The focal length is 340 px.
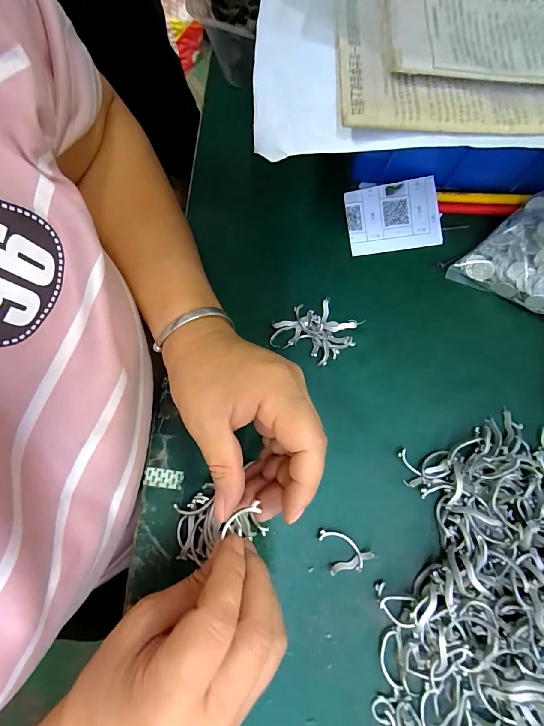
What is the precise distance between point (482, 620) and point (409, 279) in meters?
0.242

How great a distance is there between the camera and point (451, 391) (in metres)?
0.264

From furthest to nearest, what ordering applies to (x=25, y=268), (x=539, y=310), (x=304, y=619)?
(x=539, y=310)
(x=304, y=619)
(x=25, y=268)

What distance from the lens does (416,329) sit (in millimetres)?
272

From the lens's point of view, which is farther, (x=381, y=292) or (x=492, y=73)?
(x=381, y=292)

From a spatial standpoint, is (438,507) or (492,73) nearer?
(492,73)

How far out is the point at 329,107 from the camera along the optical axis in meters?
0.211

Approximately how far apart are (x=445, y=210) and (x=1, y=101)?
295 mm

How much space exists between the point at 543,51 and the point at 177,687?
36.5 centimetres

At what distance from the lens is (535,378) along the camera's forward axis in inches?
10.44

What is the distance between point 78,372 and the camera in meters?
0.165

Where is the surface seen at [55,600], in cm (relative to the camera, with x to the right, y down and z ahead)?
(-10.9, 12.0, 17.1)

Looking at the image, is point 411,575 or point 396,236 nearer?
point 411,575

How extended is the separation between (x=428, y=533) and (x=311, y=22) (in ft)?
1.151

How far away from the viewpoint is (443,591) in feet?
0.719

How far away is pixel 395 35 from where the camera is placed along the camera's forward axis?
19.7 cm

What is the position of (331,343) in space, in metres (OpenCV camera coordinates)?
(0.046, -0.015, 0.259)

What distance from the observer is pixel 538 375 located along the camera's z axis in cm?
26.6

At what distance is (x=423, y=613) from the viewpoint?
0.714 ft

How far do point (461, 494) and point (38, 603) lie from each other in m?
0.254

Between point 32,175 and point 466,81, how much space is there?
235 millimetres

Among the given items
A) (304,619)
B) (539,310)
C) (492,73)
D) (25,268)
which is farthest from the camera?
(539,310)

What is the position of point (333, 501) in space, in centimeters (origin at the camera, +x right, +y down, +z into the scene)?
(4.4, 9.9, 24.3)
